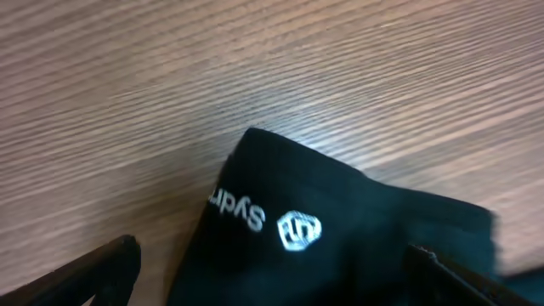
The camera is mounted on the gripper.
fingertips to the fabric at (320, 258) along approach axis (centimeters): 3
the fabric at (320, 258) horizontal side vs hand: right
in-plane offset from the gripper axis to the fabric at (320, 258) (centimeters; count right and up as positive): [2, -3]
